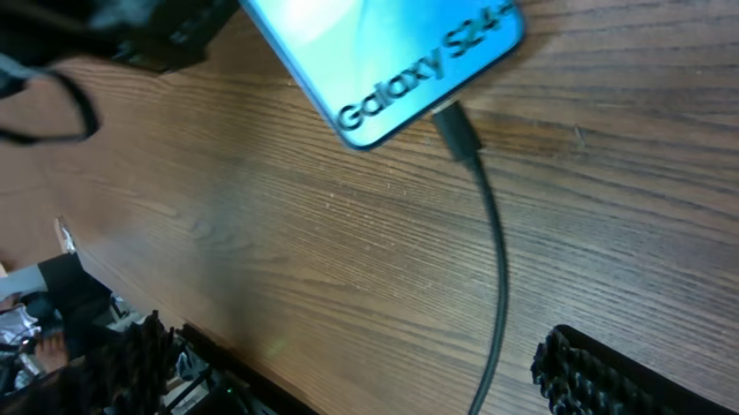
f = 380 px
Q: How far is point [37, 178] from me, looking through this camera?
A: 0.720 metres
Q: Please report the distance between the lens and point [531, 69].
A: 0.181 metres
Q: How far off is point [506, 325] from whoever took this picture?
A: 0.241 metres
Q: Tell me if point [471, 118] is beyond 0.5 metres from the camera. Write 1 for yes and 0 for no.
A: 0
Q: Please tell me the depth of point [490, 315] as seen from the camera.
A: 0.246 metres
Q: What's the extra depth of point [617, 63] beyond point [611, 356]?
A: 0.088 metres
Q: If I drew a straight line from point [611, 356] to point [37, 178], how long would it be?
A: 0.947 metres
